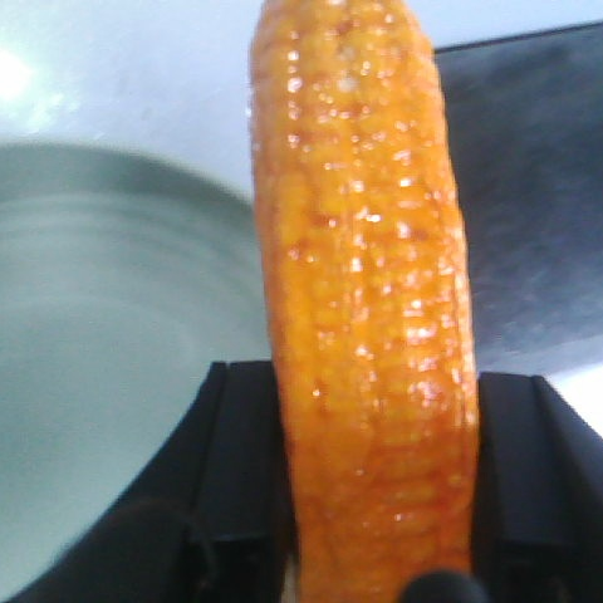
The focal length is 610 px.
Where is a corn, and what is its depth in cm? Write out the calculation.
Position in the image: (362, 229)
Endpoints: (268, 308), (467, 285)
Span in pixels = √((467 - 268)² + (308 - 285)²) = 200 px
Physical span ≈ 3.0 cm
Depth = focal length · physical span / span in pixels = 610 · 3.0 / 200 = 9.2 cm
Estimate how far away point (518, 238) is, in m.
0.192
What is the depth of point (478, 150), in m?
0.192
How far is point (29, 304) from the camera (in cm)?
18.0
